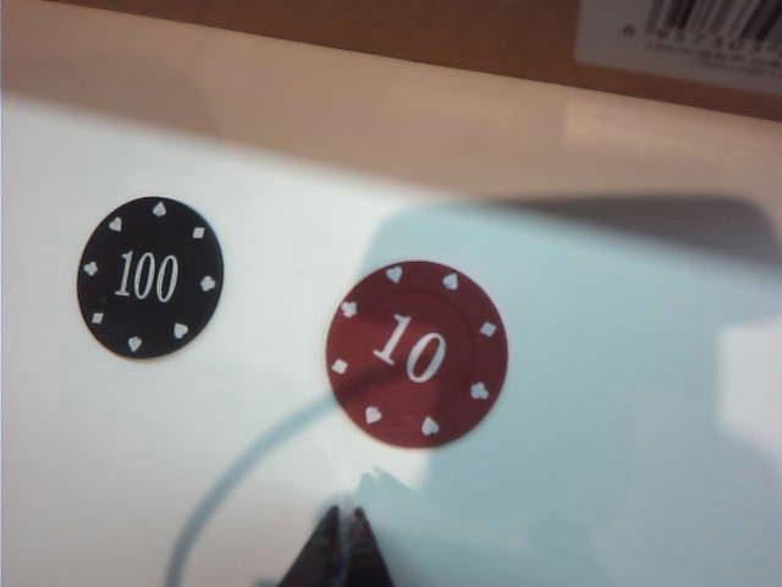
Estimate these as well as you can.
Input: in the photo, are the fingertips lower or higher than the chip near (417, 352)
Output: lower
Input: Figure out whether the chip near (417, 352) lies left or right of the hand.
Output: right
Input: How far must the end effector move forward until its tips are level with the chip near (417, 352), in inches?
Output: 1.2
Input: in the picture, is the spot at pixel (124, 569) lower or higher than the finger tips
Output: lower
